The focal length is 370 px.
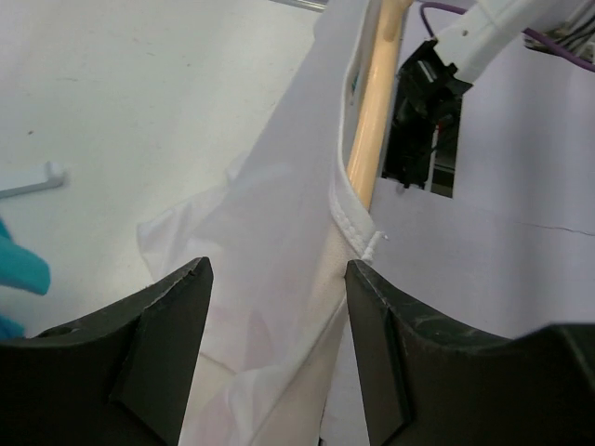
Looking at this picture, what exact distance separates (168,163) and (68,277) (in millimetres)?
210

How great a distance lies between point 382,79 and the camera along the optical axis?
16.8 centimetres

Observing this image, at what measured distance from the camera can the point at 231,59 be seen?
628mm

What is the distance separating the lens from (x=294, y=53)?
0.642 m

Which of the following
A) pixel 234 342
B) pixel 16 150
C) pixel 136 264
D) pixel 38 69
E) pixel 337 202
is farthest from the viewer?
pixel 38 69

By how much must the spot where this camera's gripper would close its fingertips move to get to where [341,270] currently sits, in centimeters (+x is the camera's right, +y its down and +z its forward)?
(2.7, 0.2, 0.4)

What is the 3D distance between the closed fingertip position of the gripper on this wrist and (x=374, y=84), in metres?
0.095

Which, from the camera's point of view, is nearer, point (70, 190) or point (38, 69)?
point (70, 190)

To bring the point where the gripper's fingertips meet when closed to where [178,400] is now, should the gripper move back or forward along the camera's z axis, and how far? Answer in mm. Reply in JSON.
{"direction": "back", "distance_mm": 38}

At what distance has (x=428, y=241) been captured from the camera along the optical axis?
1.746ft

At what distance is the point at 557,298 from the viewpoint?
518 mm

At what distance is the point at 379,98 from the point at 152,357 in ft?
0.456

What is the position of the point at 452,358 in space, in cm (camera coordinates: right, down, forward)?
(2.3, 1.9, 5.2)

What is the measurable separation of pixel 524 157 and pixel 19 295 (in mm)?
779

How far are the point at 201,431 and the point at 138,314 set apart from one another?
40.3 cm

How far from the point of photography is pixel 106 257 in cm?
49.5

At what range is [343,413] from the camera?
0.444 m

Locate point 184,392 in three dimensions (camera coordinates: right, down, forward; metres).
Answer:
(-0.034, 0.054, 0.118)

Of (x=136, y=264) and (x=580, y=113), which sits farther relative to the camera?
(x=580, y=113)

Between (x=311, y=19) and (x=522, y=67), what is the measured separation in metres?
0.396

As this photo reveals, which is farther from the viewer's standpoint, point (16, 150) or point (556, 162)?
point (556, 162)

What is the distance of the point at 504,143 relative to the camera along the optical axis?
1.986ft

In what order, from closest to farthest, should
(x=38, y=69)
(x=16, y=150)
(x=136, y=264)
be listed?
(x=136, y=264) < (x=16, y=150) < (x=38, y=69)

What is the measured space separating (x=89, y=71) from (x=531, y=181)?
748mm

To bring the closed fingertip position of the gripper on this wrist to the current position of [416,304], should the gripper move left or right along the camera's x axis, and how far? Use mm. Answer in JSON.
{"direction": "right", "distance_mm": 38}

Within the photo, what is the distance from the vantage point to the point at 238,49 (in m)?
0.637

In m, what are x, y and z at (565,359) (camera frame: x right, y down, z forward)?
(0.026, 0.013, 0.034)
